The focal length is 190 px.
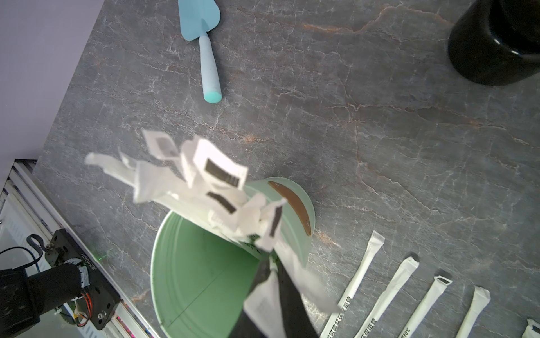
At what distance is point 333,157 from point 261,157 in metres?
0.099

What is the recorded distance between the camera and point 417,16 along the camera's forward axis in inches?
8.95

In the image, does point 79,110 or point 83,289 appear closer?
point 83,289

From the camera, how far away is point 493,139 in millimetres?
204

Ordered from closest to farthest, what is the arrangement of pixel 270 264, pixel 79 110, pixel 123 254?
pixel 270 264, pixel 123 254, pixel 79 110

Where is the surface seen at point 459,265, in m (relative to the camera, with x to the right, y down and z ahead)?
(0.207, 0.104, 0.209)

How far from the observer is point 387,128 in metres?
0.232

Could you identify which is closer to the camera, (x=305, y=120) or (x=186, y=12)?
(x=305, y=120)

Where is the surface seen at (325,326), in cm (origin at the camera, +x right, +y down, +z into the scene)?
(6.9, 19.3, 24.2)

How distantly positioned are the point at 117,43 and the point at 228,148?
31.1 cm

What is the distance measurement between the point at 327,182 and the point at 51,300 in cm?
47.5

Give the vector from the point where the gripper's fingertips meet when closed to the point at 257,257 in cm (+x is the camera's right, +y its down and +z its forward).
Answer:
(-1.7, 5.2, 12.9)

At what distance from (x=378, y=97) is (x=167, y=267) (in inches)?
10.83

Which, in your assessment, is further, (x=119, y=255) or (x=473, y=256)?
(x=119, y=255)

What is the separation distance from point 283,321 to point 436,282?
0.247m

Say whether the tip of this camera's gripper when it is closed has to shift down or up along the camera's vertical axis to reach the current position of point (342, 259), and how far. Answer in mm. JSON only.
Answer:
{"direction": "down", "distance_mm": 62}

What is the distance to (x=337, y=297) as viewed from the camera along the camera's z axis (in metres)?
0.241

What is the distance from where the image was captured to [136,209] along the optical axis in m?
0.338

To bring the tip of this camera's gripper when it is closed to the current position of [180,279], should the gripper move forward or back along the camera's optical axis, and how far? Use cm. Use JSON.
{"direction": "forward", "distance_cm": 5.5}

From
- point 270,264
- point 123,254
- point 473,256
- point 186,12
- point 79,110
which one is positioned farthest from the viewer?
point 79,110

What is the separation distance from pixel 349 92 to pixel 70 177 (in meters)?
0.546

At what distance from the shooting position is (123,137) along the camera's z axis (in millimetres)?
351

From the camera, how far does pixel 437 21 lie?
0.726 ft

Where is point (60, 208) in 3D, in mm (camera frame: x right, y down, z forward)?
(-442, 87, 396)

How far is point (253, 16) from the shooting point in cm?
28.6

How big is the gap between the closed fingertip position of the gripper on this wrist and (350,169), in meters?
0.183

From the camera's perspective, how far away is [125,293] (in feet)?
1.126
